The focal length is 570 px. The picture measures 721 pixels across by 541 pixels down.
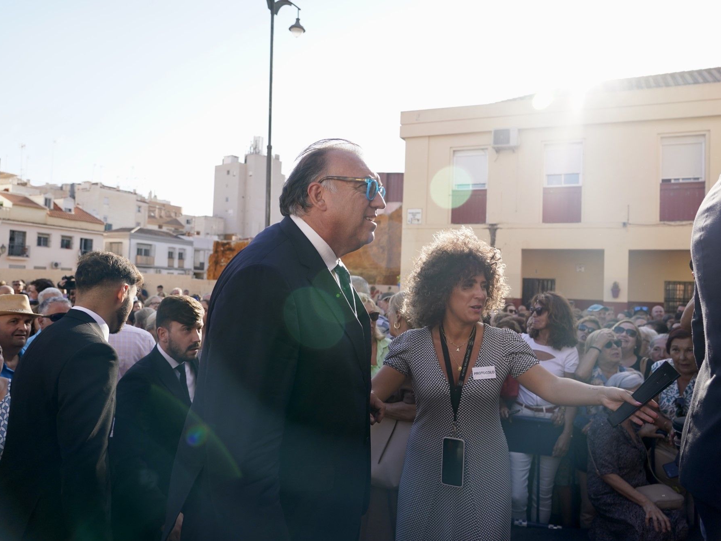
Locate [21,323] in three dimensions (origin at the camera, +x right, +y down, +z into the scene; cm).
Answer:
(-303, 47, 513)

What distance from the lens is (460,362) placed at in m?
3.01

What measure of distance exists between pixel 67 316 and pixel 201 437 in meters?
1.59

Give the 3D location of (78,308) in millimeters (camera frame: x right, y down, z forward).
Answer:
(-1475, 198, 3004)

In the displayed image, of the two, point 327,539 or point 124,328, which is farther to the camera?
point 124,328

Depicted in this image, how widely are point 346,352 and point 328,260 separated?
38 cm

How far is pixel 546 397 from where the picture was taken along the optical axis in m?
2.88

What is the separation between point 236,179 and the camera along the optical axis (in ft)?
226

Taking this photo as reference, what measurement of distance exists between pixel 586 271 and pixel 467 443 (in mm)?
14808

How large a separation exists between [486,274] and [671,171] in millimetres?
13886

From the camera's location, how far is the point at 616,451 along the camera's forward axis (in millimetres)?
4240

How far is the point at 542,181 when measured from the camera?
15984 mm

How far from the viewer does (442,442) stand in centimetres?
291

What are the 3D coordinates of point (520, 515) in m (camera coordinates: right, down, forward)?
(1.41, 2.15, 4.97)

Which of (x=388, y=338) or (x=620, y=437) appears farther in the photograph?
(x=388, y=338)

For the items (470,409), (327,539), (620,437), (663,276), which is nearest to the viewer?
(327,539)

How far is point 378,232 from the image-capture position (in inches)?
893

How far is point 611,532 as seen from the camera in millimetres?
4210

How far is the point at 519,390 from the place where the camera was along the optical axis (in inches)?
206

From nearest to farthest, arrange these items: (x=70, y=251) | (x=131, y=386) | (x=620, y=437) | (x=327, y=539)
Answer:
(x=327, y=539) → (x=131, y=386) → (x=620, y=437) → (x=70, y=251)

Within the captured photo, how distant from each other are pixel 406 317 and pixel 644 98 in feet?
46.3

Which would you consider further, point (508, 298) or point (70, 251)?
point (70, 251)

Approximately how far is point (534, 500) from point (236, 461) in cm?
423
